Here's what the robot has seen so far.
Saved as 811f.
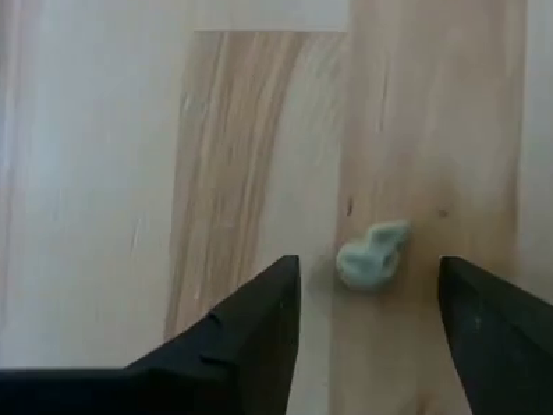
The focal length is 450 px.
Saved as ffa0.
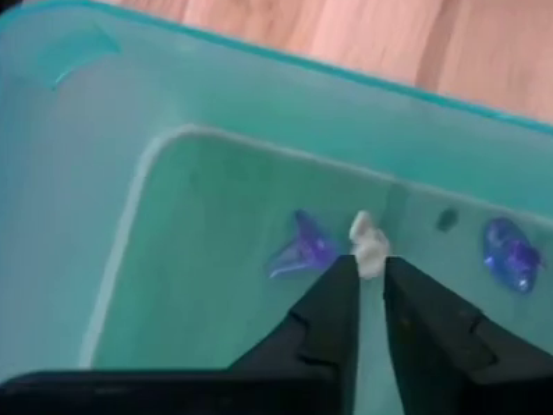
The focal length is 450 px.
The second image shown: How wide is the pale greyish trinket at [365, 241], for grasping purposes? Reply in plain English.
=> Looks like 0.012m.
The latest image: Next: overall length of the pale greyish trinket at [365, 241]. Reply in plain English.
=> I'd say 0.021m.
